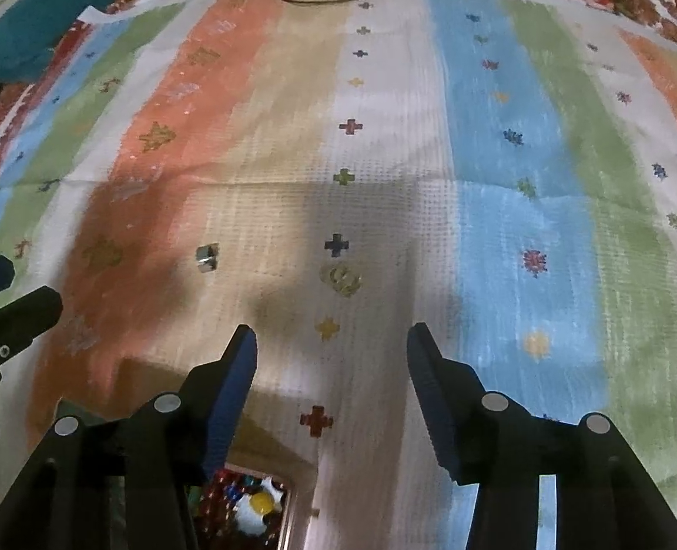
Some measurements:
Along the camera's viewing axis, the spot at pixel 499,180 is 25 cm out.
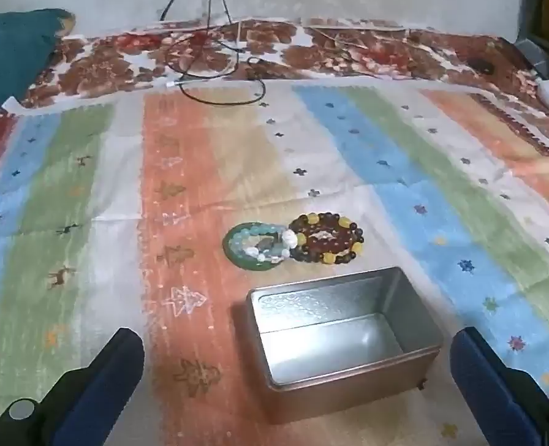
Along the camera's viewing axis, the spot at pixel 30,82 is 74 cm out.
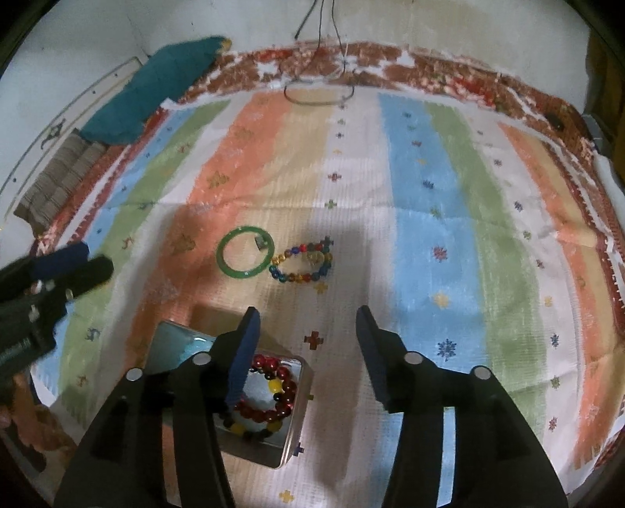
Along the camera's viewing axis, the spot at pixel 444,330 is 22 cm out.
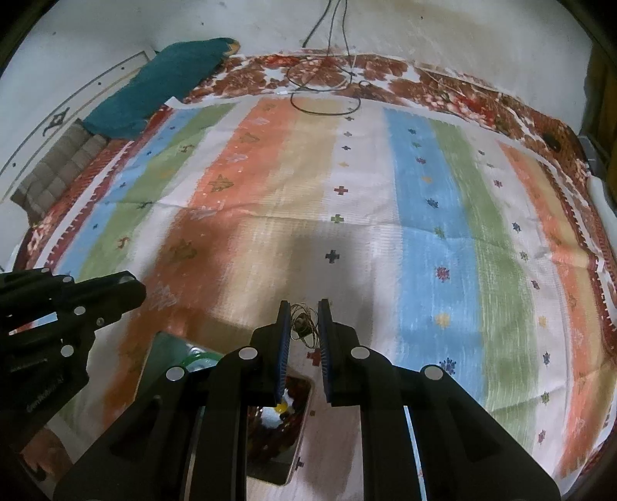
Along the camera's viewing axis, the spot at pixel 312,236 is 29 cm out.
